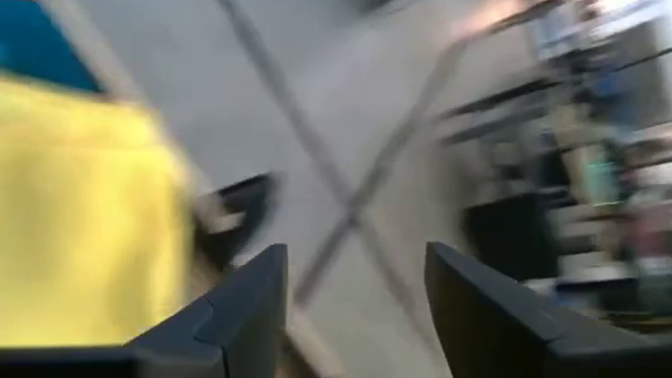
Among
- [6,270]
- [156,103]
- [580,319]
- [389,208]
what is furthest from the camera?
[389,208]

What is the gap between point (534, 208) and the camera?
2706 millimetres

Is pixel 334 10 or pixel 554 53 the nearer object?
pixel 334 10

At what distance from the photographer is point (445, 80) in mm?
3478

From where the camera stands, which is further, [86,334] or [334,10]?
[334,10]

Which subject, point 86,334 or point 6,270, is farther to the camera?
point 86,334

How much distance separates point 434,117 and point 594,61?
1.248m

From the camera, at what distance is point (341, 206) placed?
6.638 ft

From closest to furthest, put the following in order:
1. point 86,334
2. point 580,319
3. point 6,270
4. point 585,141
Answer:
point 580,319, point 6,270, point 86,334, point 585,141

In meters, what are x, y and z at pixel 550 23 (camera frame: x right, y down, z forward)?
(1.724, -1.331, 3.356)

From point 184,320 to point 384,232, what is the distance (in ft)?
7.275

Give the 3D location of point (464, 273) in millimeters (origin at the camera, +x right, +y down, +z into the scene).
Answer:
(26, 17, 86)

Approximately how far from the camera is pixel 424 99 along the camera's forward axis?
3138mm

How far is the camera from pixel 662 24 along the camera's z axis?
3133 mm

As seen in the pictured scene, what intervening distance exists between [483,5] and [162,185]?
4201 mm

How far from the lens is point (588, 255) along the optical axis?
302.9cm

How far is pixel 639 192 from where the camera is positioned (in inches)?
116.68

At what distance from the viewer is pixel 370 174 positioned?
2.304 meters

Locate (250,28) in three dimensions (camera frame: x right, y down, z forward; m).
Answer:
(-0.388, -0.725, 1.843)

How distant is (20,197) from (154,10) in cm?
154.3

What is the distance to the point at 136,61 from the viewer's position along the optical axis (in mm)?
1344

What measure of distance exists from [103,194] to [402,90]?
9.436 feet

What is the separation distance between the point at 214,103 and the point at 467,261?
1.591 meters
